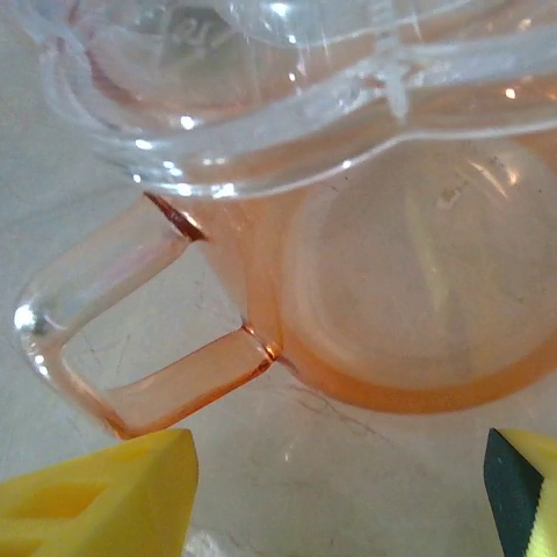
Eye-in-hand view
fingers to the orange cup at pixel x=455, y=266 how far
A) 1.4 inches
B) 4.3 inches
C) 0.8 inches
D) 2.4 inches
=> D)
